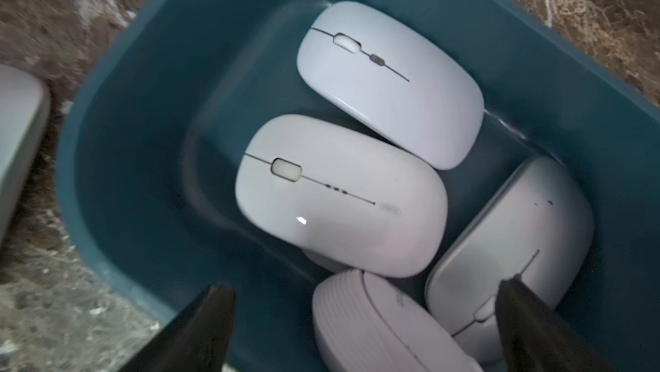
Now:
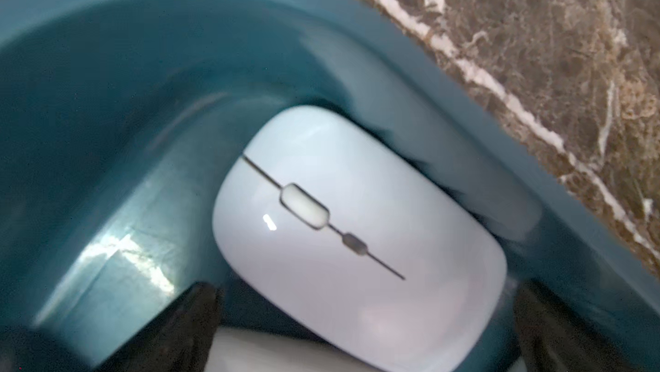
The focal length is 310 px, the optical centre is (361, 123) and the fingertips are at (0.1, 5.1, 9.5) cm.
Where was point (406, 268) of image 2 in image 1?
[409, 75]
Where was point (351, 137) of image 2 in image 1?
[368, 11]
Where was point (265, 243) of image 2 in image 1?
[325, 63]
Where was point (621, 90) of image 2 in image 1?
out of view
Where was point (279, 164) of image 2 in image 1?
[331, 27]
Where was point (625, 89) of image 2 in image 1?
out of view
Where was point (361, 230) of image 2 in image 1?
[380, 53]
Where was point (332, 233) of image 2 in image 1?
[363, 55]
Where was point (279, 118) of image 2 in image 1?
[327, 9]
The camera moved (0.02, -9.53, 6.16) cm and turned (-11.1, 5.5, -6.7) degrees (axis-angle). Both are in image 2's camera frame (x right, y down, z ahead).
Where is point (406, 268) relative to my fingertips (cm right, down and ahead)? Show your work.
Same point in image 1: (409, 75)
Lens distortion: small
With the camera's turn undone = (409, 75) rotated by (11.1, -5.5, 6.7) degrees = (390, 16)
Disparity in y = 16 - 268 = -252 px
Pixels from centre = 16 - 123 = -107 px
Depth = (focal length * move down - pixels from centre * move ahead) / disparity = (310 * (-9.53) - (-107) * 6.16) / (-252) = (-2954.3 - (-659.12)) / (-252) = -2295.18 / (-252) = 9.1 cm
Right of the camera: about 1.3 cm
Down from the camera: about 4.0 cm
From the fingertips = (right, down, depth) - fingertips = (1.3, 4.0, 9.1) - (0.1, 5.1, 9.5) = (1.2, -1.1, -0.4) cm
Between the fingers? maybe
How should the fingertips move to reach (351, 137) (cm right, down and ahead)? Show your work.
Same point in image 1: (368, 11)
Lens distortion: small, but non-square pixels can throw off triangulation
Depth by eye: about 9.8 cm
Right of the camera = (x - centre x) * depth / focal length = (351 - 361) * 9.8 / 310 = -0.3 cm
Down from the camera = (y - centre y) * depth / focal length = (137 - 123) * 9.8 / 310 = 0.4 cm
From the fingertips = (right, down, depth) - fingertips = (-0.3, 0.4, 9.8) - (0.1, 5.1, 9.5) = (-0.4, -4.7, 0.3) cm
Between the fingers? no
